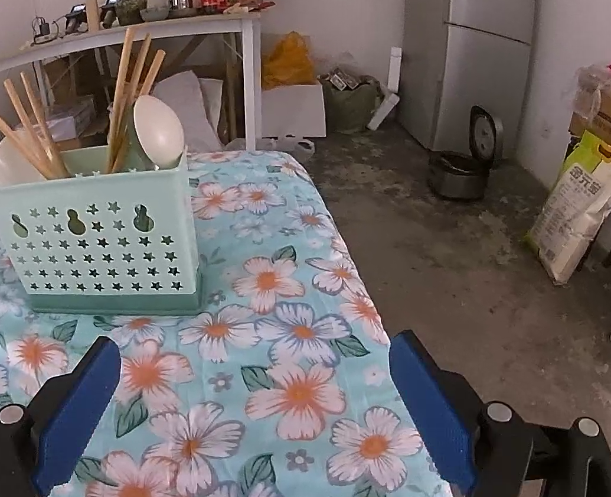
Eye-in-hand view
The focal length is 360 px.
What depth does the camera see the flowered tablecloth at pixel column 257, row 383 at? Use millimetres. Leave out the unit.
263
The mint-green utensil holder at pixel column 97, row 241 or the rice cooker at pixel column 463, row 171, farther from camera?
rice cooker
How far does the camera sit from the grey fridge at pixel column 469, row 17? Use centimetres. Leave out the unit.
146.3
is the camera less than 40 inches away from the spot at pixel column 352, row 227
no
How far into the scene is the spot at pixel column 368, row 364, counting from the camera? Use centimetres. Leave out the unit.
28.0
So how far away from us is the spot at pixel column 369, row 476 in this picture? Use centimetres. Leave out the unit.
20.8
